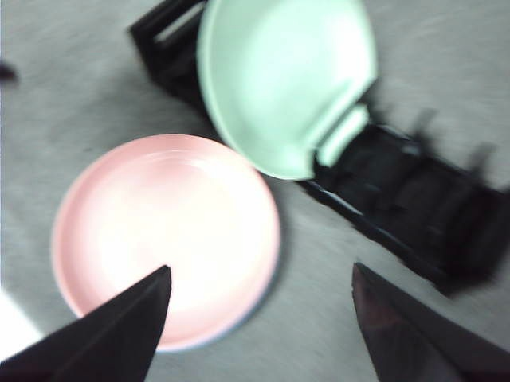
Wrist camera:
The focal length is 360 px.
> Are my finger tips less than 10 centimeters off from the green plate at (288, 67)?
nope
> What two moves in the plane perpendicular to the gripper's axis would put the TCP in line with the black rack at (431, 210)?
right 17 centimeters / down 8 centimeters
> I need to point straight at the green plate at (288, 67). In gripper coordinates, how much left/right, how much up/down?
right 3 centimeters / up 6 centimeters
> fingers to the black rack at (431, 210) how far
29 centimeters
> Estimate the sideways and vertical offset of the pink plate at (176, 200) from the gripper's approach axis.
left 9 centimeters / down 7 centimeters
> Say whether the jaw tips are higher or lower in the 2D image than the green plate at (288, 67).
lower
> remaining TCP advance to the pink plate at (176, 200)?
23 centimeters
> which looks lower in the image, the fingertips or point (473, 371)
point (473, 371)
